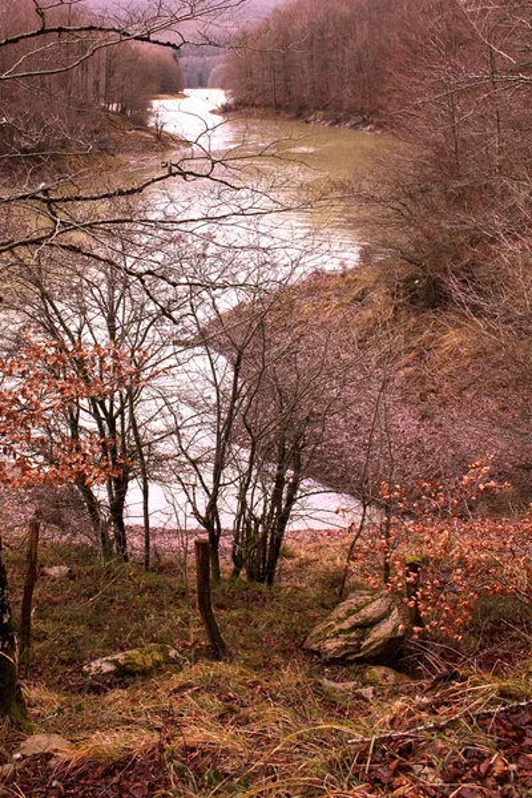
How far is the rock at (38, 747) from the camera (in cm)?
380.5
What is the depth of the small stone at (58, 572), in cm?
860.9
